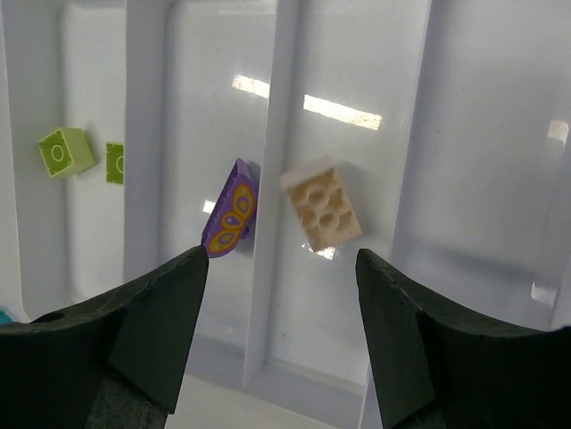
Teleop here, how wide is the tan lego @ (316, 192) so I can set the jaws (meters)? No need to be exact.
Approximately 0.03 meters
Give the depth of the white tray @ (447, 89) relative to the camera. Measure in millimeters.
Approximately 194 millimeters
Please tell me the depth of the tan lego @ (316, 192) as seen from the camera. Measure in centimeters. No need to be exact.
Approximately 21 centimeters
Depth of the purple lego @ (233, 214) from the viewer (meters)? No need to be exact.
Approximately 0.22 meters
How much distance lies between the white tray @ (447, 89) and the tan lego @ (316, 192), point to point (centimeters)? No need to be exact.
Approximately 9 centimeters
